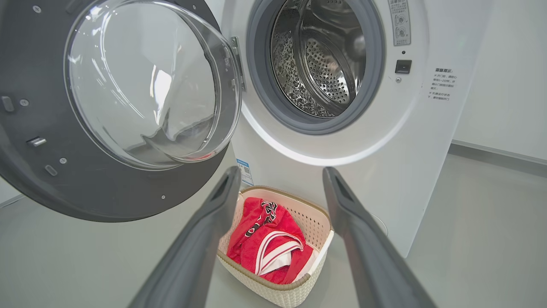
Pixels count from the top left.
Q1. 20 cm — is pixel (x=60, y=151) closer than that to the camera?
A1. no

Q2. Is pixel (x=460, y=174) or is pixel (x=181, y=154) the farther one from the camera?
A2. pixel (x=460, y=174)

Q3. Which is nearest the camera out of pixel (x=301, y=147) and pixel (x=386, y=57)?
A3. pixel (x=386, y=57)

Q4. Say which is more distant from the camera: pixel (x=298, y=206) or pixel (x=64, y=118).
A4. pixel (x=298, y=206)

